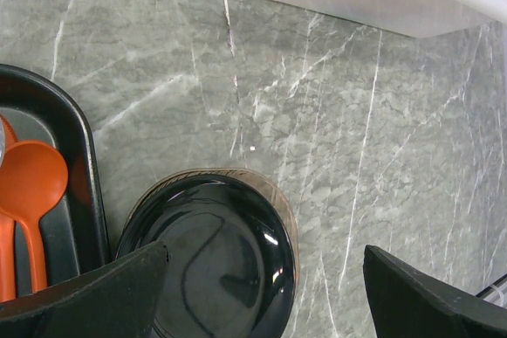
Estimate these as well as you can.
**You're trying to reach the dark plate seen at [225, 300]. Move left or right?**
left

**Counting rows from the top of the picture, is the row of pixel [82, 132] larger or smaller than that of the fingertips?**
smaller

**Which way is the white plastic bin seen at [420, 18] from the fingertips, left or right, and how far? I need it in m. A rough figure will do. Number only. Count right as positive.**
0.15

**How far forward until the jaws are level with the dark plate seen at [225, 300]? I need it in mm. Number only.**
33

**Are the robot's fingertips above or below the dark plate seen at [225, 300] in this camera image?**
above

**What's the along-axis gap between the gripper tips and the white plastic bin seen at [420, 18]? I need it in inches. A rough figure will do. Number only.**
12

